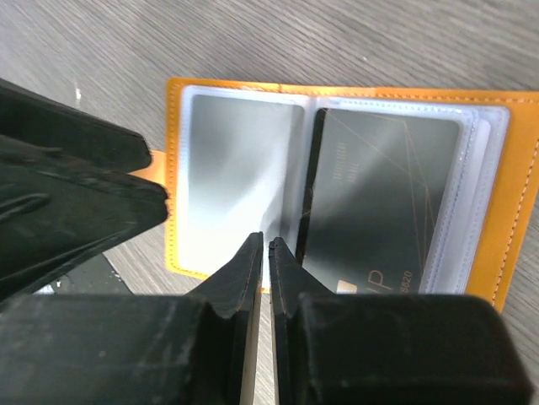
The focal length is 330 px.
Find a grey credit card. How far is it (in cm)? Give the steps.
Position in the image: (381, 166)
Endpoints: (305, 192), (438, 212)
Size in pixels = √((438 − 305)² + (212 − 192)²) = 134 px
Actual size ≈ 5.2 cm
Depth = focal length × actual size / size in pixels = 330 × 5.2 / 134 = 12.8 cm
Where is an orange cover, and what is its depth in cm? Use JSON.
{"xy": [517, 177], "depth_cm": 11.0}
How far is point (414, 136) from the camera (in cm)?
12.1
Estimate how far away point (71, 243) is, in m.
0.101
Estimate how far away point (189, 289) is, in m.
0.219
